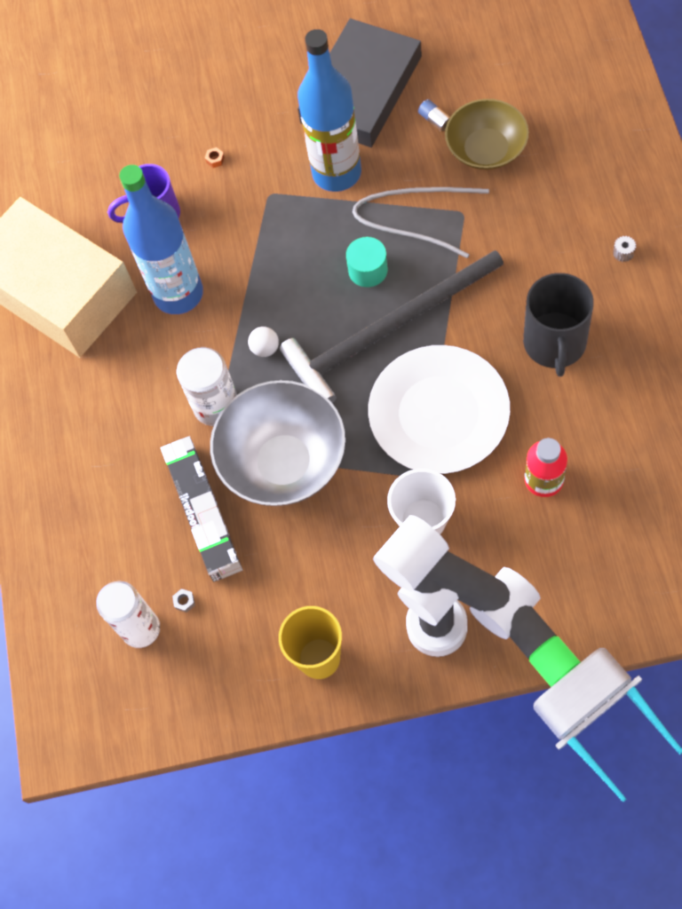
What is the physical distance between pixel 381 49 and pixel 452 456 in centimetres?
68.7

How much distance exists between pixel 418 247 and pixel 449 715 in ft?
2.756

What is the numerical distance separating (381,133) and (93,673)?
92.7cm

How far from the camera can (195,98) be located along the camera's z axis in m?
2.108

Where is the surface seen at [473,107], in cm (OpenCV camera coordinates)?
(20.2, -52.8, 201.8)

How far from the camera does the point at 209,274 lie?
1.979 m

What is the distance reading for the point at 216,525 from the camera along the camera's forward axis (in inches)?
70.02

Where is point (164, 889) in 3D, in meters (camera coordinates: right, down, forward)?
(-0.298, 0.735, 2.236)

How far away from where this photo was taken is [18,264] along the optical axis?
1.911 metres

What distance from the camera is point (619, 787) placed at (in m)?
2.236

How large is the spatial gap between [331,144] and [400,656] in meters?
0.738

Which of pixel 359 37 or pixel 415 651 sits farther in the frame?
pixel 359 37

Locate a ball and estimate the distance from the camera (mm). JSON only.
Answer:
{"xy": [263, 342], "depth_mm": 1880}

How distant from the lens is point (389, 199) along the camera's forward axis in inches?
78.84

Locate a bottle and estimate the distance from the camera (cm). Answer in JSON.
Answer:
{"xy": [329, 119], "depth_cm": 185.4}

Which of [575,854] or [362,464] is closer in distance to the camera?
[362,464]

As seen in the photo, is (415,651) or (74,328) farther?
(74,328)

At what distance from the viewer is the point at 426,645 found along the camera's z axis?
1.695 m

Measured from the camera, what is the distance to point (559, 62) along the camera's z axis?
6.802 feet
